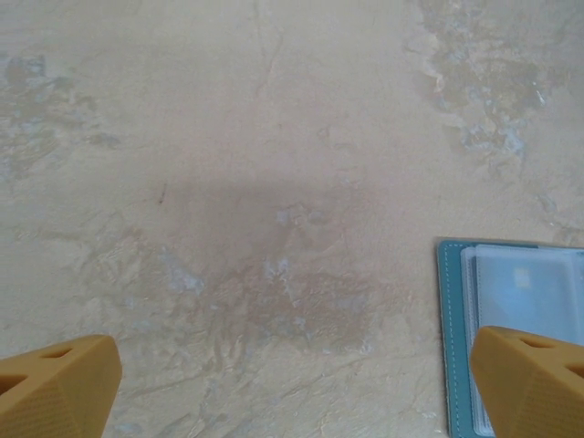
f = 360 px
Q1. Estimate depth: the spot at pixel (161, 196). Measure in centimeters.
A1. approximately 21.1 centimeters

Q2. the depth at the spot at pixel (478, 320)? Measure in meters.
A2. approximately 0.189 meters

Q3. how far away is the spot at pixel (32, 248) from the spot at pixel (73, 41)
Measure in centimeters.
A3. approximately 14.5 centimeters

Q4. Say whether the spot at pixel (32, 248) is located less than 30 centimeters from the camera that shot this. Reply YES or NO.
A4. YES

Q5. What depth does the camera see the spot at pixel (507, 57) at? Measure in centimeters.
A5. approximately 25.1 centimeters

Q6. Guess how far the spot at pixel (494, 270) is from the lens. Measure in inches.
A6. approximately 7.7 inches

